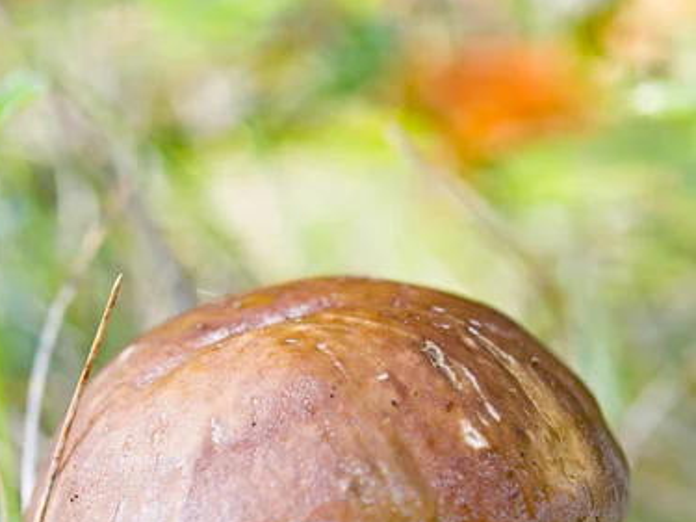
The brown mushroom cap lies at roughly 242mm from the camera.
